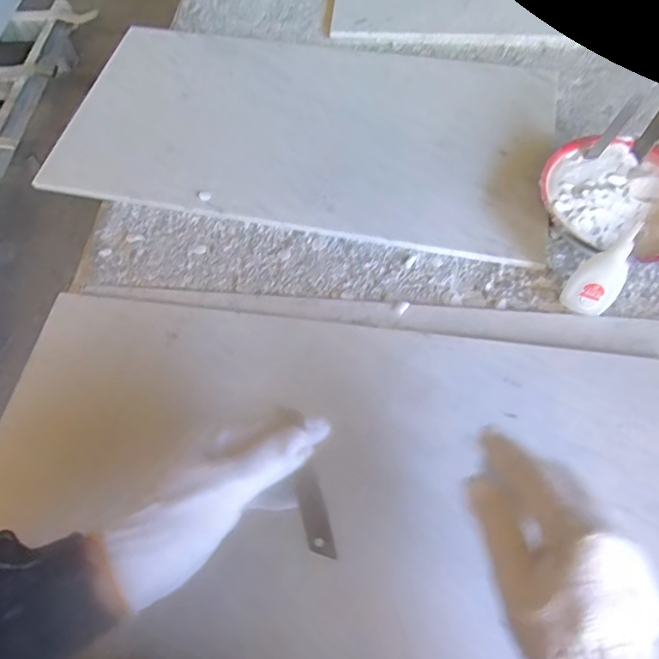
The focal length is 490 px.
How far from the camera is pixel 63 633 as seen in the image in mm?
256

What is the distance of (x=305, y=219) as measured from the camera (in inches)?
22.04

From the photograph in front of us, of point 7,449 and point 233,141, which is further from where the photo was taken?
point 233,141

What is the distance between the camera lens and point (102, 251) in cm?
55.6

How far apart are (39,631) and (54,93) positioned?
190.7 cm

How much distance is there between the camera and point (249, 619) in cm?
38.9

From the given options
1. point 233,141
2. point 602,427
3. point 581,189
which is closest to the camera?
point 602,427

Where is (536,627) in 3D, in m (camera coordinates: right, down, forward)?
(0.103, 0.149, 0.245)

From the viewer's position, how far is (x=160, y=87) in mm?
651

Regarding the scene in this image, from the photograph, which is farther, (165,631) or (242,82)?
(242,82)

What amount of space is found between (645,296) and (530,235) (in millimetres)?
128

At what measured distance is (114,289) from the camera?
531mm

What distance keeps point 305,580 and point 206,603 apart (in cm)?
8.0

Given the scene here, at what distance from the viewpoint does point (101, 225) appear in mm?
582

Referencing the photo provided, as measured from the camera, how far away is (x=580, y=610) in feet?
0.774

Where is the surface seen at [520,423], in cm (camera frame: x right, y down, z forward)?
(16.8, 8.3, 43.2)

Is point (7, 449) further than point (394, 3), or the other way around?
point (394, 3)

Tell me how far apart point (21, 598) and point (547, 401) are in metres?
0.404

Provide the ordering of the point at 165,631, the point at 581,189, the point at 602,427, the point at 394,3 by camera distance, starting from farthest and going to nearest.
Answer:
the point at 394,3 > the point at 581,189 > the point at 602,427 > the point at 165,631

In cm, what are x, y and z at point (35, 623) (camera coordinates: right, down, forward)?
(-14.9, 14.9, 25.0)

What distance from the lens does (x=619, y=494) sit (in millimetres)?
395

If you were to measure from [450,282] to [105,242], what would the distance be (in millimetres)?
396

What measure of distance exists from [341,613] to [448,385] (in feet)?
0.690
